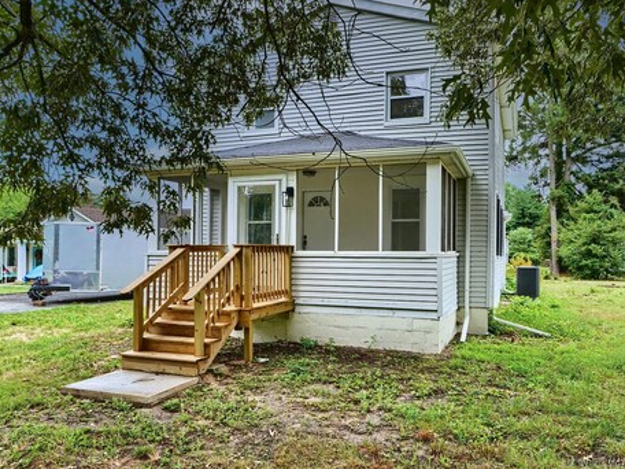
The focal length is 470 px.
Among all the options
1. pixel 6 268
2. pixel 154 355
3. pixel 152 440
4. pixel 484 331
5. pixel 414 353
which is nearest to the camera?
pixel 152 440

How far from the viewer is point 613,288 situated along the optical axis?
18764mm

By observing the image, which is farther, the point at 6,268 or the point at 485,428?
the point at 6,268

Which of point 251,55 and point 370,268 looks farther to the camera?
point 370,268

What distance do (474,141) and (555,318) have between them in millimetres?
4801

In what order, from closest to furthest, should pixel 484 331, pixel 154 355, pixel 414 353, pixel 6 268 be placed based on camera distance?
pixel 154 355, pixel 414 353, pixel 484 331, pixel 6 268

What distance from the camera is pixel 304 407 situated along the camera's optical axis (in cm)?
463

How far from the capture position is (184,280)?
7.15 meters

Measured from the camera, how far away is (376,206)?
9116mm

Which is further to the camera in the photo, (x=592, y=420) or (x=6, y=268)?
(x=6, y=268)

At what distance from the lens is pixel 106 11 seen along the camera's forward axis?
380cm

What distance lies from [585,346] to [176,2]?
768 centimetres

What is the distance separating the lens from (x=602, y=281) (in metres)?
23.1

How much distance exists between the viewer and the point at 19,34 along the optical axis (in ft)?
11.5

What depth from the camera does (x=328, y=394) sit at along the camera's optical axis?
506 cm

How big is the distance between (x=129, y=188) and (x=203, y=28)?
150 cm

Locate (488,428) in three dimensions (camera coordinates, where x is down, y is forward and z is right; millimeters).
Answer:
(1710, 3951, 1554)

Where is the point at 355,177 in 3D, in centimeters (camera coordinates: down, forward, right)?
(-109, 903, 85)

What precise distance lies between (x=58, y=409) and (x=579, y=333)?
8552mm

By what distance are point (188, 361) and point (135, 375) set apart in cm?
68

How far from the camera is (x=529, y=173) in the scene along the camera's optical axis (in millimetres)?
29066

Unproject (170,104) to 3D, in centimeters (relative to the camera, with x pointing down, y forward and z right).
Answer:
(-111, 415, -121)

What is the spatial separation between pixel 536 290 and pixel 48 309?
14011 mm
